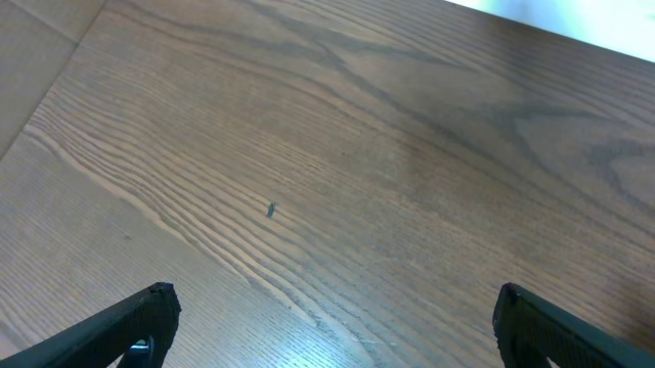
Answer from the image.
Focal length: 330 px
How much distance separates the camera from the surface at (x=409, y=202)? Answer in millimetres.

Depth: 315 millimetres.

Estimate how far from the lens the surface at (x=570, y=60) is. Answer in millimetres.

The camera is 316 millimetres from the surface at (x=570, y=60).

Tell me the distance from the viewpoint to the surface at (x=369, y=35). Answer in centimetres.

It's 36 centimetres away.

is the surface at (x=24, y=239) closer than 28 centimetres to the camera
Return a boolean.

False

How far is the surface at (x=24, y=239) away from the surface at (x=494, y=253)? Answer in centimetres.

Approximately 52 centimetres.

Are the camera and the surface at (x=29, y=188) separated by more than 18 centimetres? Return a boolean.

True

